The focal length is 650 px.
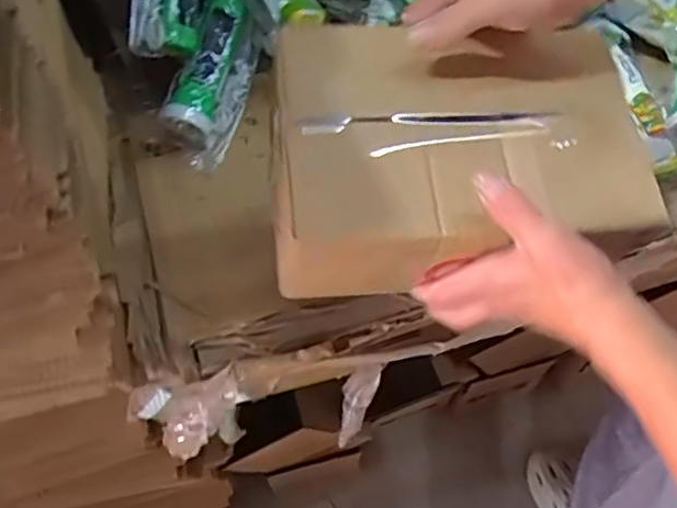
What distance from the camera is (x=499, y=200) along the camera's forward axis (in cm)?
39.8

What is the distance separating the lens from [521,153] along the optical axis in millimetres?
457

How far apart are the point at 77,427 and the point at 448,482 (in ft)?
2.719

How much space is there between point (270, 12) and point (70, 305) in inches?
16.41

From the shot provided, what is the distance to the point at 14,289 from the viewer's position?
405 millimetres

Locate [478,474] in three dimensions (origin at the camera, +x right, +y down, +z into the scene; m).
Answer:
(0.273, 0.429, 1.265)

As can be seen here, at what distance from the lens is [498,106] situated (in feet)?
1.545

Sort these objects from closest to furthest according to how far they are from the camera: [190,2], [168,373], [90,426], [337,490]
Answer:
1. [168,373]
2. [90,426]
3. [190,2]
4. [337,490]

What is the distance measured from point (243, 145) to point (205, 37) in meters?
0.124

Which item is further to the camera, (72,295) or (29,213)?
(72,295)

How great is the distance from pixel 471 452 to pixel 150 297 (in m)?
0.862

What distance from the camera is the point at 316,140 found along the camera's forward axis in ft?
1.430

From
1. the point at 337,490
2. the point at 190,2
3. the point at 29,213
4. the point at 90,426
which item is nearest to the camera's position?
the point at 29,213

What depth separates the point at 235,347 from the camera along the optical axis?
59.8cm

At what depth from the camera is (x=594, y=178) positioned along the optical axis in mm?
456

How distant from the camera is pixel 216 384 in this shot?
57.9 cm

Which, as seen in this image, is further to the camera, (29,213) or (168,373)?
(168,373)

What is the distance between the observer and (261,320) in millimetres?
608

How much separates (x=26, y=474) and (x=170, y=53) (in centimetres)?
47.0

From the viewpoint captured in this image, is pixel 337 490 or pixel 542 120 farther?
pixel 337 490

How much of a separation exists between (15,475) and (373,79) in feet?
1.795

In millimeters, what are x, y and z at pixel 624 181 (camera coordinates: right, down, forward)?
(200, -51, 456)

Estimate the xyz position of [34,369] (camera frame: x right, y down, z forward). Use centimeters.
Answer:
(-22.5, 8.5, 47.3)
